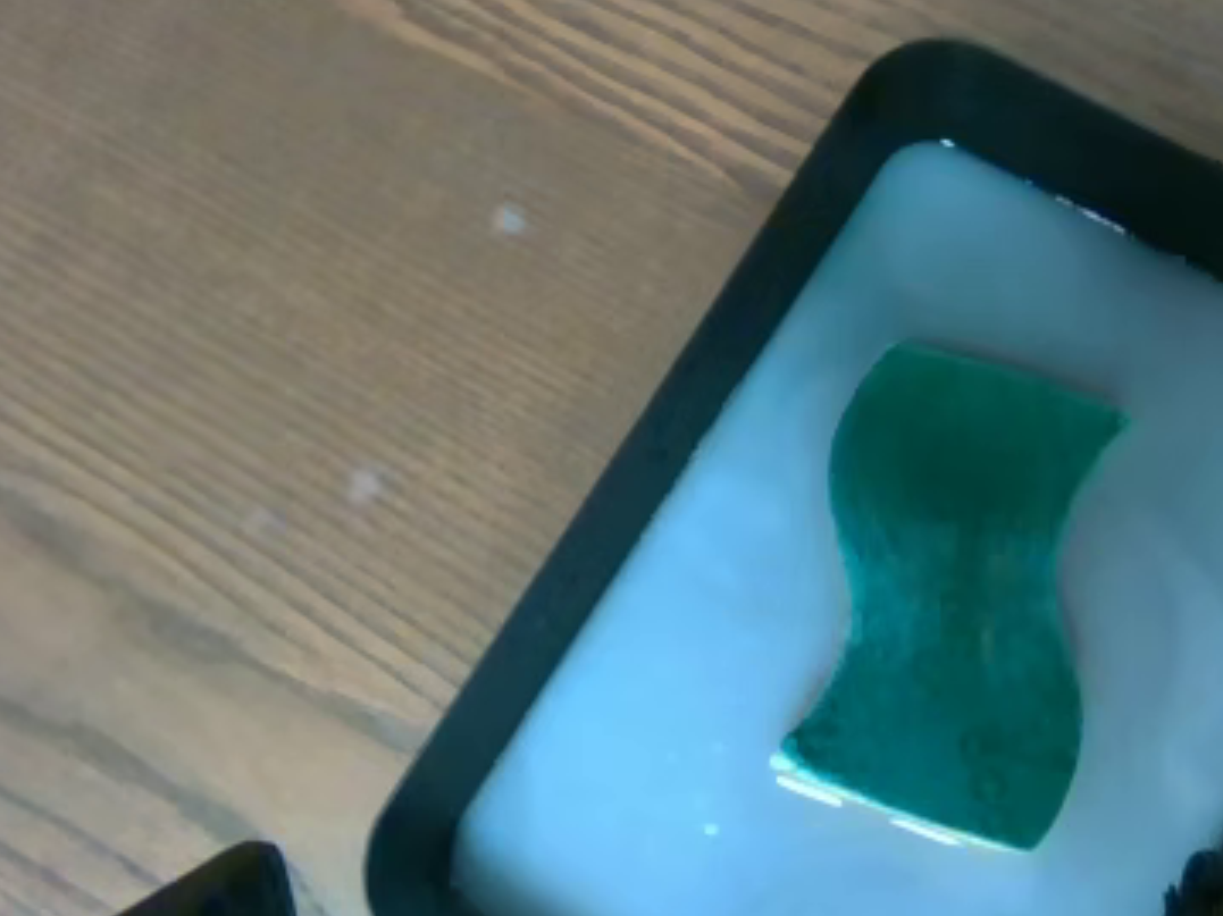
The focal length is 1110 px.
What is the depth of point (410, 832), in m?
0.275
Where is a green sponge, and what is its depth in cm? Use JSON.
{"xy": [938, 733], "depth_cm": 26.2}
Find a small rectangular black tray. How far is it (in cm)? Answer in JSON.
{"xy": [945, 90], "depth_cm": 29.7}
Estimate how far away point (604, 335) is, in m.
0.325
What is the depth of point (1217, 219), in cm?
28.8
